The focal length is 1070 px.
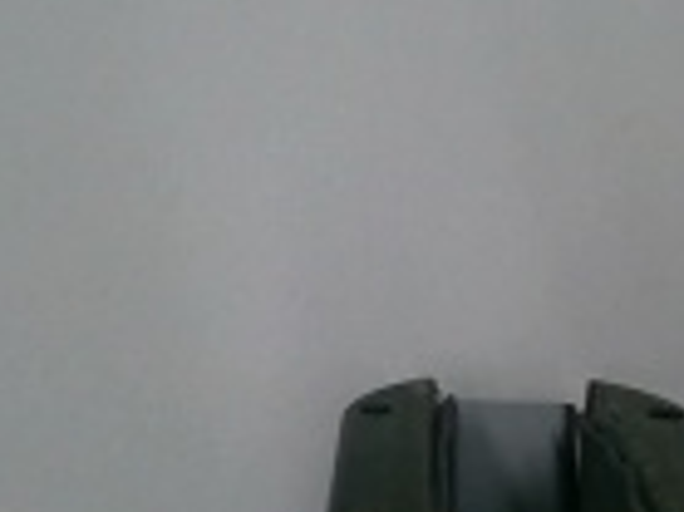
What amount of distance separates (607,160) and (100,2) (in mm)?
62

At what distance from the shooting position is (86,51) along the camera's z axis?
131 millimetres

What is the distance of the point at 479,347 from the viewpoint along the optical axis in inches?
4.60

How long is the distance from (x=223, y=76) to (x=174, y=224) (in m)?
0.02

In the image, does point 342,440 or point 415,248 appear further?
point 415,248

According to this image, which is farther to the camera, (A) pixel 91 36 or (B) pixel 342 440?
(A) pixel 91 36

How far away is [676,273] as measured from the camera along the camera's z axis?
0.12 m

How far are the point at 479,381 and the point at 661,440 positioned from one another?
3.5 cm

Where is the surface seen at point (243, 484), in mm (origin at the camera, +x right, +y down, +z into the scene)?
(-11, 25, 115)

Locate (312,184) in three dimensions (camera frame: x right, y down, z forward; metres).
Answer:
(-0.003, -0.008, 0.124)

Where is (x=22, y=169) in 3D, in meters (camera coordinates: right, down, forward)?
(-0.037, -0.010, 0.128)

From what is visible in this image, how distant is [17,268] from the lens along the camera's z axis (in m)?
0.12

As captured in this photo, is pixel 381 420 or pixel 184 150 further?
pixel 184 150

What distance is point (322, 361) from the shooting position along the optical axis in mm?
118

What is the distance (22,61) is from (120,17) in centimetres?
1.3

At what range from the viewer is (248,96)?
12.8cm

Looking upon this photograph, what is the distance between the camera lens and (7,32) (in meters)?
0.13

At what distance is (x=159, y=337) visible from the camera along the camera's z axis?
12.0cm

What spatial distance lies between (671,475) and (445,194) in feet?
0.17

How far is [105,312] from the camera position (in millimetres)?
122

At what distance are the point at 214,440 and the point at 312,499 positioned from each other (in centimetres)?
1.3
